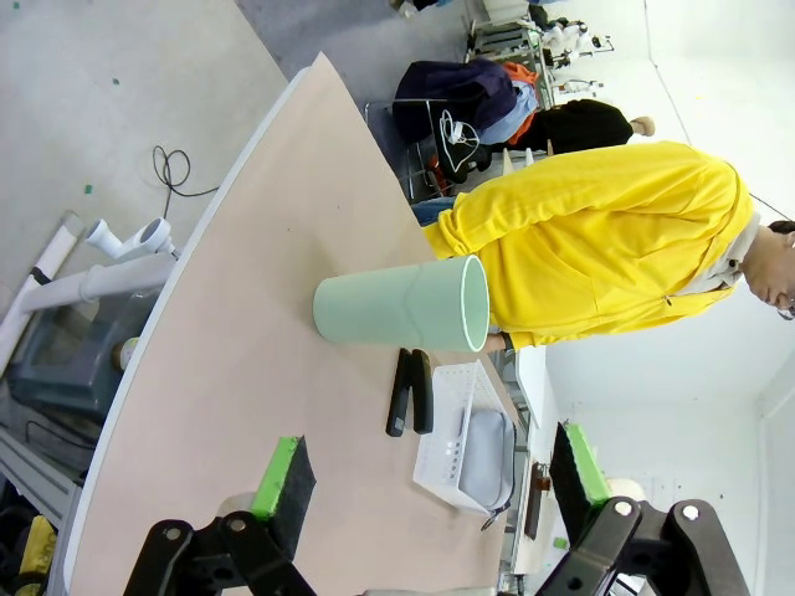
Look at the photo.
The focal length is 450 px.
(1) A rangefinder aimed at the grey pouch accidentally measured the cup instead. Is the resulting reading for the grey pouch too high or too low?
Solution: too low
(2) Suppose a depth sensor read the grey pouch as exactly as far away as the cup, and the reading for the cup was accurate. Was the reading for the grey pouch too low or too high?
Solution: too low
(3) If someone viewed this photo upside down, would the cup look higher than the grey pouch to them?
Solution: no
